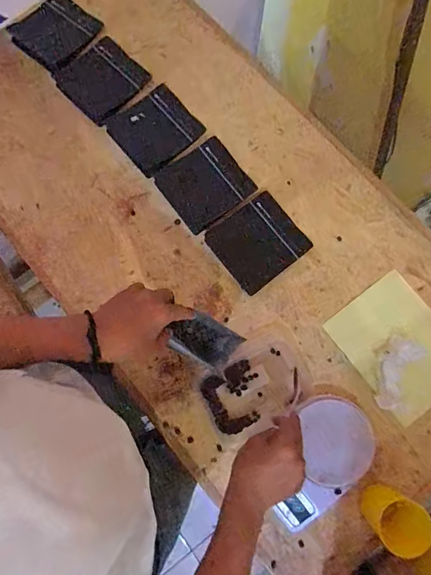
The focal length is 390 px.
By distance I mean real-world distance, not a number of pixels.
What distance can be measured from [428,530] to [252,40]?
1.378 metres

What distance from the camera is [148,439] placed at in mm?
643

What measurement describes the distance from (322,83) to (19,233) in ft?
3.532

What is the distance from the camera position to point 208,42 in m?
0.772

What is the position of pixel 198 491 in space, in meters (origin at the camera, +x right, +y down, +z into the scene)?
(-0.027, 0.325, 0.622)

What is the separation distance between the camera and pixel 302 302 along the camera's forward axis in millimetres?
677

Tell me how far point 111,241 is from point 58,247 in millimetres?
96

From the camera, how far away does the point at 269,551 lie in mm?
604

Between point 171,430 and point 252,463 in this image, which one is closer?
point 252,463

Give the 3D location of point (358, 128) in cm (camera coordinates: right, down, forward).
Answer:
(47.8, -53.0, 130.5)

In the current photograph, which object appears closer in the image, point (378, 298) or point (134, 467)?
point (134, 467)

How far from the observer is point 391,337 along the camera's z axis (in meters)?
0.653

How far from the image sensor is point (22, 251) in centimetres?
70.3

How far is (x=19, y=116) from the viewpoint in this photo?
753mm

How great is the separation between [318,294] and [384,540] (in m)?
0.369

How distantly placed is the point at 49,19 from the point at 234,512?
3.058 feet

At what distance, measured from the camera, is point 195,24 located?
790 mm

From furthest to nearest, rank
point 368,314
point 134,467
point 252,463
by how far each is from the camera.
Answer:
point 368,314, point 252,463, point 134,467

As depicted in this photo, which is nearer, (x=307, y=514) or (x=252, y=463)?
(x=252, y=463)

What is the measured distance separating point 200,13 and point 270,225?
0.476 m

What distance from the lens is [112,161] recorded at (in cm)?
74.0

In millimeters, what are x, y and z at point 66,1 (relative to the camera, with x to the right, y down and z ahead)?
(-302, -580, 794)

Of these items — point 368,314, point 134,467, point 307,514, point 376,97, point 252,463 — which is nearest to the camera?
point 134,467
